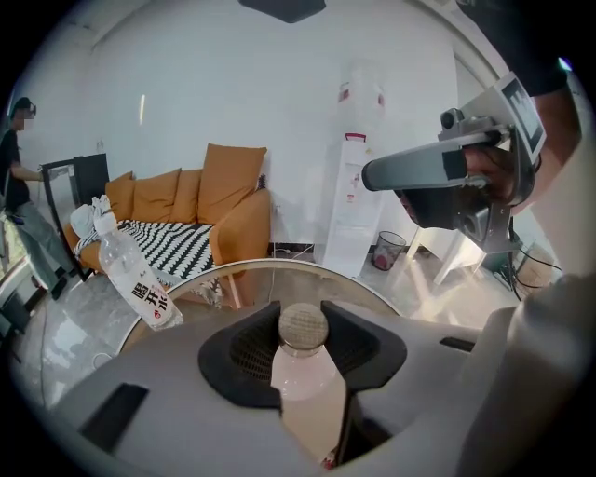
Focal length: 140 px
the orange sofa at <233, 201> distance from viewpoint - 77.9 centimeters
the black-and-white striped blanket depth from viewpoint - 55.2 centimeters
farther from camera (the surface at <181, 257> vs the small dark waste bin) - The small dark waste bin
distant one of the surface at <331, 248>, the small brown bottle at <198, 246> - Not visible
